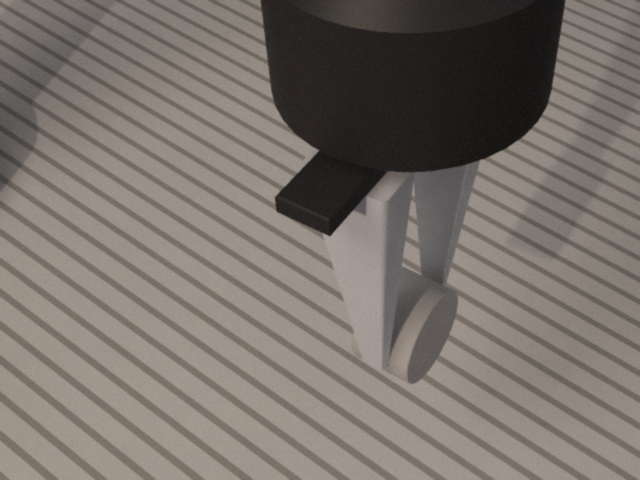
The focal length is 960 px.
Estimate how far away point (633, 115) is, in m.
0.541
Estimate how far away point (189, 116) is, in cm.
53.4
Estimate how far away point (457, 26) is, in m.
0.191
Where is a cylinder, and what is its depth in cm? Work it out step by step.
Pixel: (418, 326)
Edges: (413, 383), (430, 279)
Size in the image = sqrt((430 - 413)**2 + (383 - 279)**2) = 105 px
Actual size ~ 3.5 cm
Depth = focal length * actual size / size in the image = 960 * 3.5 / 105 = 32.0 cm
